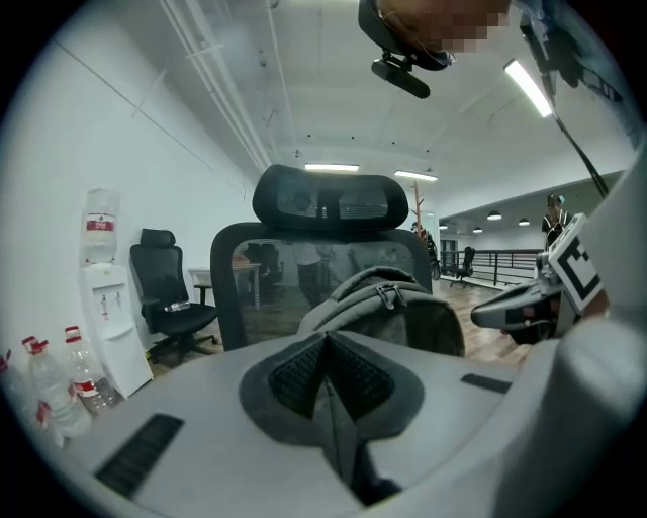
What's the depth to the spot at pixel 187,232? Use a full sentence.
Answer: In this image, the depth of the spot at pixel 187,232 is roughly 4.4 feet.
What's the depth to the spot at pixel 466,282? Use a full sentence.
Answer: In this image, the depth of the spot at pixel 466,282 is roughly 10.3 feet.
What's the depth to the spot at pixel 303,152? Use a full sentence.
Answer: In this image, the depth of the spot at pixel 303,152 is roughly 10.5 feet.
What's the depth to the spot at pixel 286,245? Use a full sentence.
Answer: In this image, the depth of the spot at pixel 286,245 is roughly 1.0 feet.
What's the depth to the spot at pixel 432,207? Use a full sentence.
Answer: In this image, the depth of the spot at pixel 432,207 is roughly 13.9 feet.
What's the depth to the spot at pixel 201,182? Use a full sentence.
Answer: In this image, the depth of the spot at pixel 201,182 is roughly 4.8 feet.
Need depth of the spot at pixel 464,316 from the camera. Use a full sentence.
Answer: The spot at pixel 464,316 appears at a camera distance of 5.5 feet.
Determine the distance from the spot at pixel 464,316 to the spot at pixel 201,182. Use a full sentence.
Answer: The estimated distance from the spot at pixel 201,182 to the spot at pixel 464,316 is 13.0 feet.
